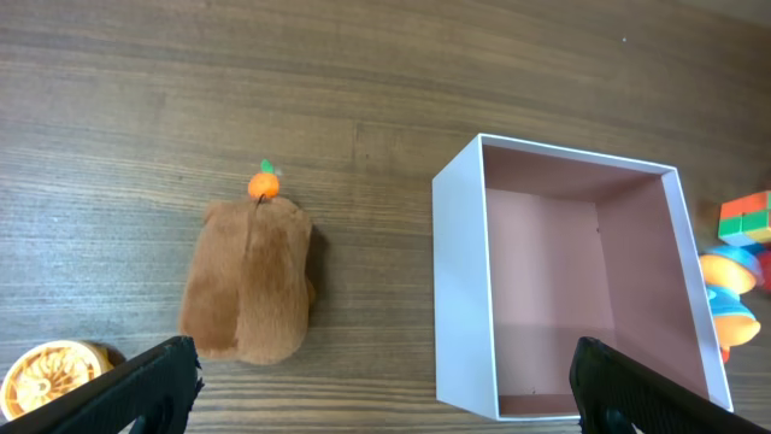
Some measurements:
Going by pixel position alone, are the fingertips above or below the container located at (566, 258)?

below

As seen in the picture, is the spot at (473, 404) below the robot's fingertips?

yes

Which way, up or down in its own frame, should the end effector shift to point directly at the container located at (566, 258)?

down

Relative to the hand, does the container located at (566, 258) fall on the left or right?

right

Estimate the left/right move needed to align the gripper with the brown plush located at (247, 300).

left by 7.6 centimeters

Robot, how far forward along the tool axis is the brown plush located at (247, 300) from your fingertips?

about 10.2 centimeters

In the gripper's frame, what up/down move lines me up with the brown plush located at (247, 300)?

down by 6.3 centimeters

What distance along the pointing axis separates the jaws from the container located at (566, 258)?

about 25.6 centimeters

